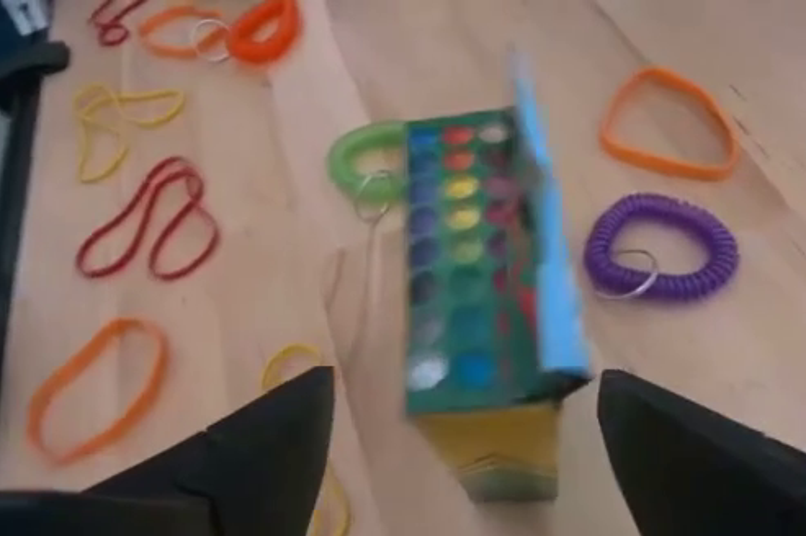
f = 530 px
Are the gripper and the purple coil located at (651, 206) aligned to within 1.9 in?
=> No
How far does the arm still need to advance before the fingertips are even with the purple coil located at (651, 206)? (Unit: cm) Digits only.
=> 11
